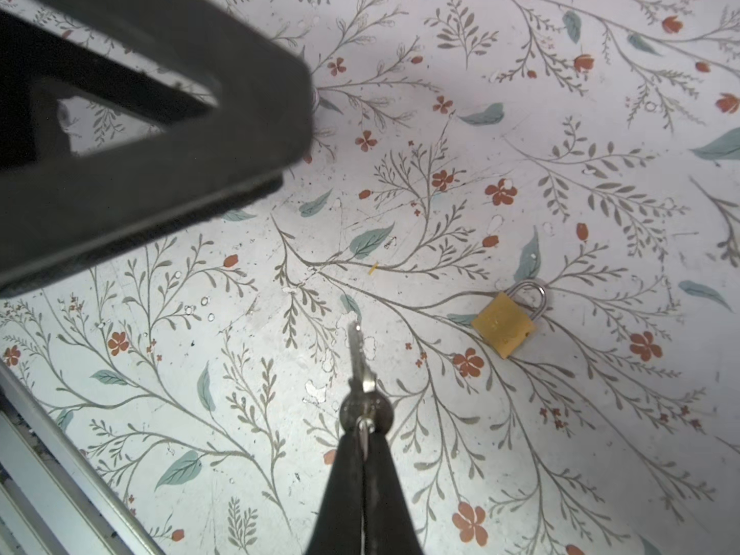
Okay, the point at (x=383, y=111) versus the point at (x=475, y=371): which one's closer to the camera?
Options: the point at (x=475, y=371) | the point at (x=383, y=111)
the point at (x=475, y=371)
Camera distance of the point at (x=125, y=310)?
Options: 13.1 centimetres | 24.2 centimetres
24.2 centimetres
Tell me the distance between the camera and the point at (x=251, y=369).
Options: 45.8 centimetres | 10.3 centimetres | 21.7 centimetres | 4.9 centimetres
21.7 centimetres
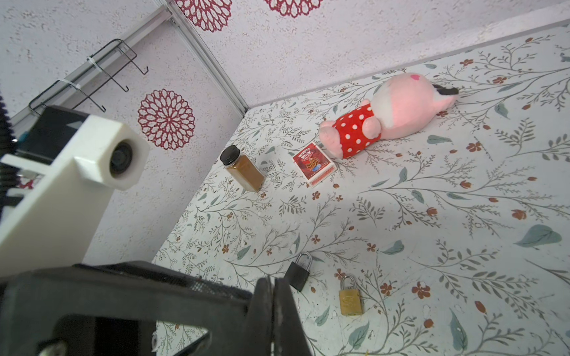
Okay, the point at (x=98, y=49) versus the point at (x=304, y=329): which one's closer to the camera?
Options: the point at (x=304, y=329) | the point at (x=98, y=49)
the point at (x=304, y=329)
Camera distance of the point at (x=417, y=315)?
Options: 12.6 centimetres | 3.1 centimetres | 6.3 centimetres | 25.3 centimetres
25.3 centimetres
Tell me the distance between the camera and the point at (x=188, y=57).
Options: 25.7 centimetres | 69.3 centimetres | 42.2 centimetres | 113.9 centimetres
69.3 centimetres
